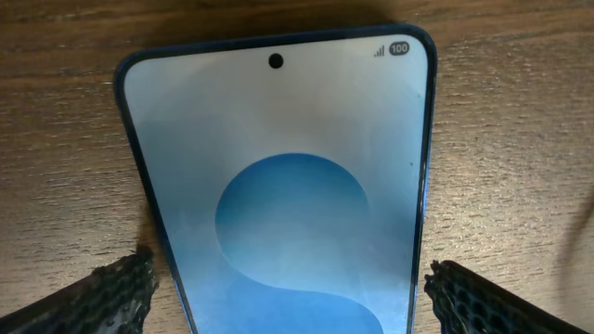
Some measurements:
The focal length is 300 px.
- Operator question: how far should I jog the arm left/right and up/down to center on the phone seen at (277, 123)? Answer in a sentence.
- Lining up the fingers on the phone means moving them 0.4 centimetres to the left and 4.9 centimetres up.
